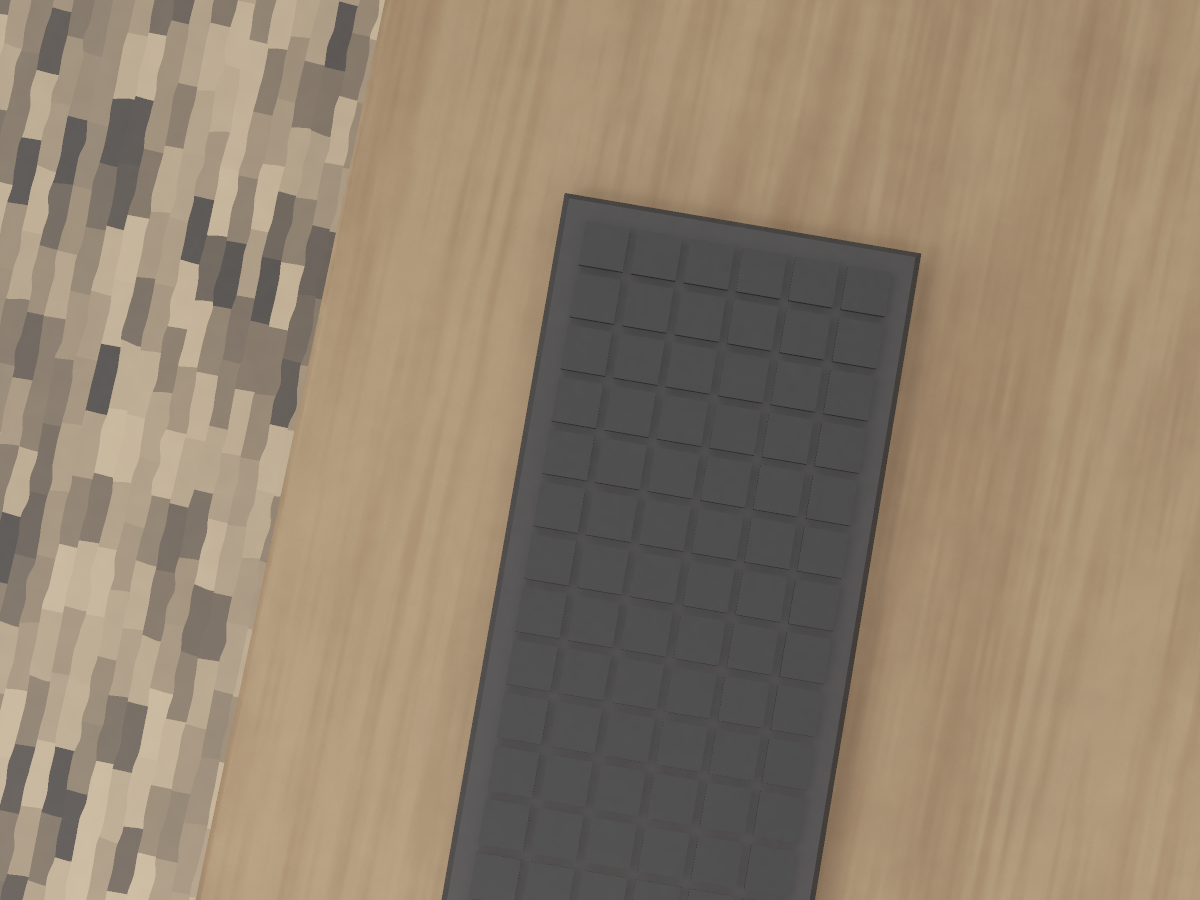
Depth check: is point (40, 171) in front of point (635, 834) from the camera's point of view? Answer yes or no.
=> no
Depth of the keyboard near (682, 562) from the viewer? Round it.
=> roughly 4 feet
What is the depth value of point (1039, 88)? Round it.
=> roughly 4 feet
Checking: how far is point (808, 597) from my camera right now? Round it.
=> roughly 4 feet
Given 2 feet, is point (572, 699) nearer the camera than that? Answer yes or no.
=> no
